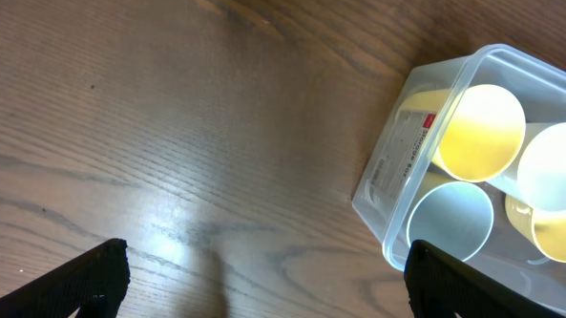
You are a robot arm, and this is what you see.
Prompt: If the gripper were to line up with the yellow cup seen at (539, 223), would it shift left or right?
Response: My answer: right.

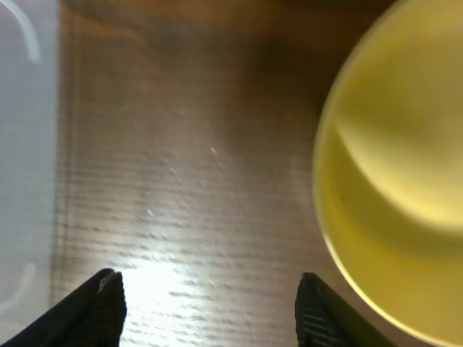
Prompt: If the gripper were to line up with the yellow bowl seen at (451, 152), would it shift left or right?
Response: My answer: right.

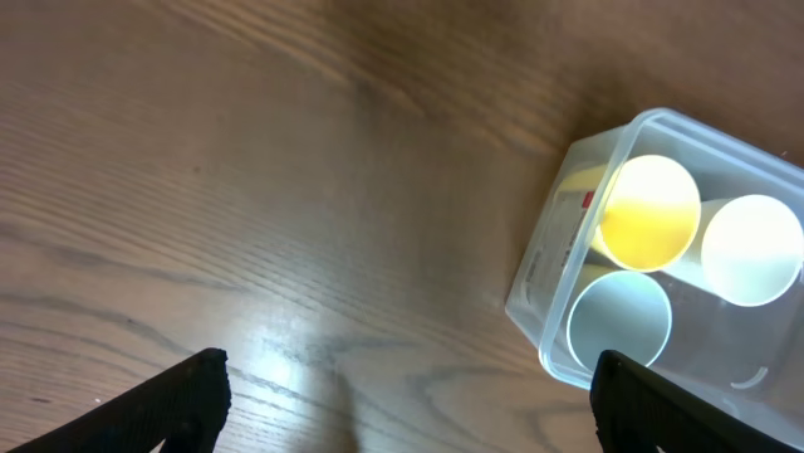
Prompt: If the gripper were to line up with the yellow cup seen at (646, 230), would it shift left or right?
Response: My answer: right.

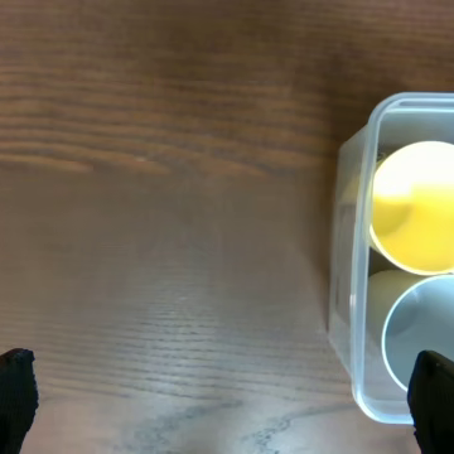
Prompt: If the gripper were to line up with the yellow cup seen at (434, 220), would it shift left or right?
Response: My answer: right.

